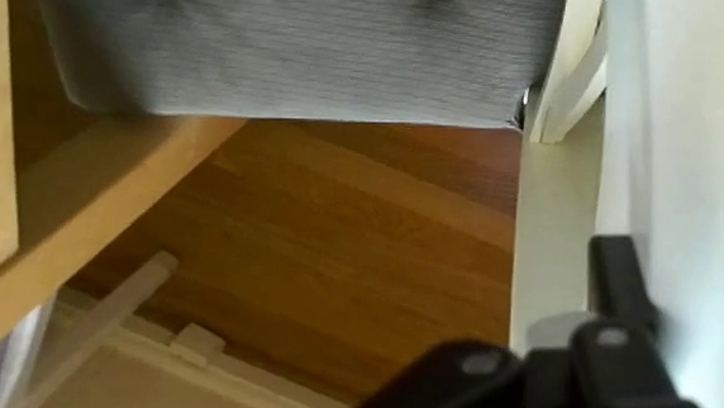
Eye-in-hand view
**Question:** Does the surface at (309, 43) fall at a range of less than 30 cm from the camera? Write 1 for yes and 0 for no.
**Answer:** 0

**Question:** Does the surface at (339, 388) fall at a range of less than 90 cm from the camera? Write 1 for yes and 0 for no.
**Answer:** 0

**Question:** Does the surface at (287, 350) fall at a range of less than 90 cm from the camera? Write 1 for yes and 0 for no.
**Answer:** 0

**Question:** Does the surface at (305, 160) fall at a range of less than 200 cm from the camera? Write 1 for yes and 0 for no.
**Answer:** 1

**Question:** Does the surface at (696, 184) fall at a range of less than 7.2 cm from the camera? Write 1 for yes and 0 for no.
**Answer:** 0

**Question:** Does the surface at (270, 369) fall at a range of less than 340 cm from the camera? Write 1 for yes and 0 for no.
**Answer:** 1

